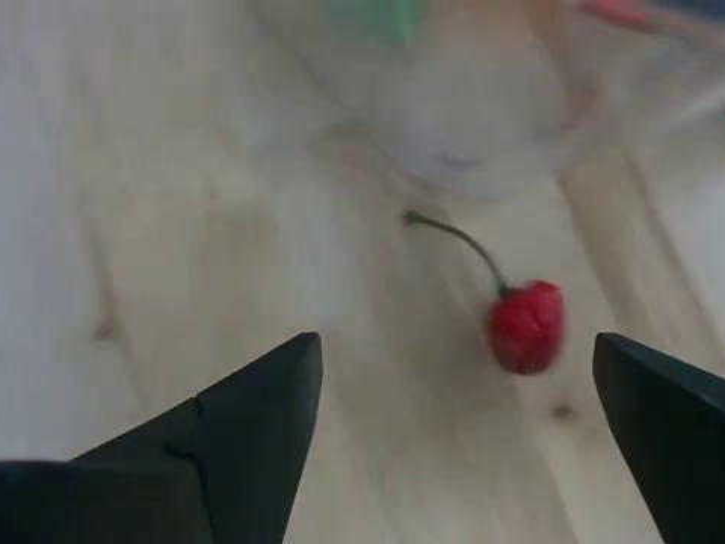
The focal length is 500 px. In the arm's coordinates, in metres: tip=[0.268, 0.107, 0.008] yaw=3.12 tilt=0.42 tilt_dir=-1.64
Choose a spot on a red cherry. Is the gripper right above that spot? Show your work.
Red cherry: at (526, 327)
Where the gripper would land: (463, 345)
Error right in the picture ~ 0.013 m
Error up in the picture ~ 0.005 m
Picture right, in the arm's axes = (cos(yaw), sin(yaw)) = (cos(3.12), sin(3.12)) = (-1.000, 0.022)
Picture up, in the arm's axes = (-sin(yaw), cos(yaw)) = (-0.022, -1.000)
Move = error right * picture right + error up * picture up = 0.013 * (-1.000, 0.022) + 0.005 * (-0.022, -1.000) = (-0.013, -0.005) m
Goal = tip + move = (0.268, 0.107) + (-0.013, -0.005) = (0.255, 0.102) m
Distance to move = sqrt((-0.013)**2 + (-0.005)**2) = 0.014 m
Lined up (within 0.02 m)? 0.014 < 0.02, so yes
